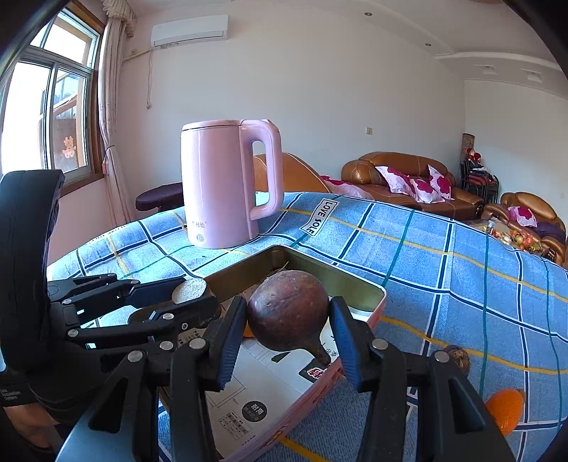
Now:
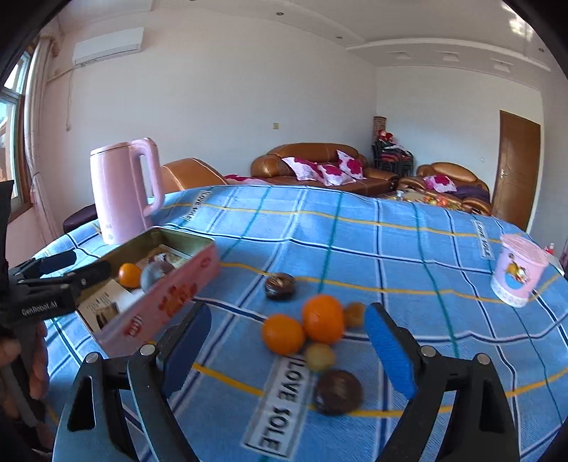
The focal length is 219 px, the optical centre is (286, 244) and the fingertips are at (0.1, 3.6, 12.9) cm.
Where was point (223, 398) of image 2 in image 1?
out of view
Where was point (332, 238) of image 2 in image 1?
[486, 296]
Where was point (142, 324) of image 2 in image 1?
[286, 426]
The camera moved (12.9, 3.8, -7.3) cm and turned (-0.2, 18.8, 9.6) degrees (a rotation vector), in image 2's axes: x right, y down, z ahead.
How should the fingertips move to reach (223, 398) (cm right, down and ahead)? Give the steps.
In image 1: out of view, so can't triangulate
Estimated depth ≈ 13.5 cm
Right of the camera ≈ -4.9 cm
Down from the camera ≈ 12.1 cm
From the fingertips = (right, down, depth) - fingertips = (-4.9, 12.1, 13.5) - (0.1, 3.6, 12.9) = (-5.0, 8.5, 0.6) cm
Would the fingertips close on that exact spot? no
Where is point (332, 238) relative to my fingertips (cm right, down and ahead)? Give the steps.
In image 1: (486, 296)
Lens distortion: too large to triangulate
Estimated depth ≈ 35.0 cm
Right of the camera ≈ 7.5 cm
Down from the camera ≈ -0.9 cm
From the fingertips = (right, down, depth) - fingertips = (7.5, -0.9, 35.0) - (0.1, 3.6, 12.9) = (7.4, -4.5, 22.1) cm
Would the fingertips close on that exact spot? no
